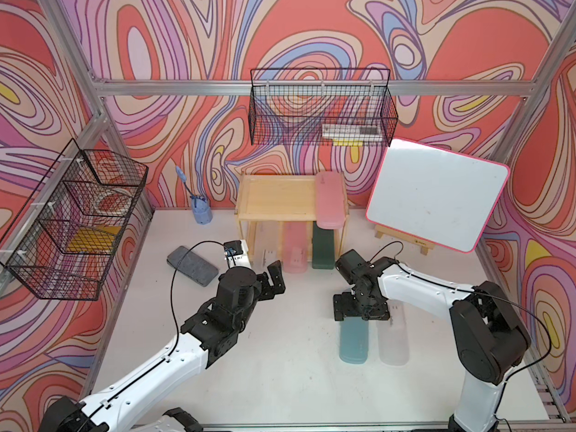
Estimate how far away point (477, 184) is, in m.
0.963
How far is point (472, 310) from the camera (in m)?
0.501
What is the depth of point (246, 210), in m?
0.931
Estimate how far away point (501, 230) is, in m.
1.096
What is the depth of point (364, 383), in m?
0.850
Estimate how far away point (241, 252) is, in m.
0.701
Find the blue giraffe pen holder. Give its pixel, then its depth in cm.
(202, 213), 114.7 cm
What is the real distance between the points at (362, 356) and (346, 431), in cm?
18.1
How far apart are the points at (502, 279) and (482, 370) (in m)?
0.705
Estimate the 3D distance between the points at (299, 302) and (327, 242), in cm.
21.4
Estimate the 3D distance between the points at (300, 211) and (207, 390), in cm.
51.7
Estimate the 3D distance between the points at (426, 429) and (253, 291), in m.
0.526
